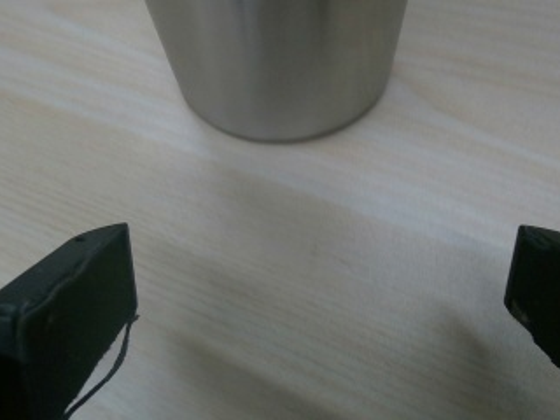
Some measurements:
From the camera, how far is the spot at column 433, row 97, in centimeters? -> about 15.3 centimeters
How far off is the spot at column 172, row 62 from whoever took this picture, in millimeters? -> about 139 millimeters
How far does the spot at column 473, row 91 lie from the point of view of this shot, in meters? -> about 0.153 meters
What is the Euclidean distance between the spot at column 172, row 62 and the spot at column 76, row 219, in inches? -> about 2.6 inches
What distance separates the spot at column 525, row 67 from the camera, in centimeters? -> about 15.8 centimeters
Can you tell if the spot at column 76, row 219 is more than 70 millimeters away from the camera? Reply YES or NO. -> YES
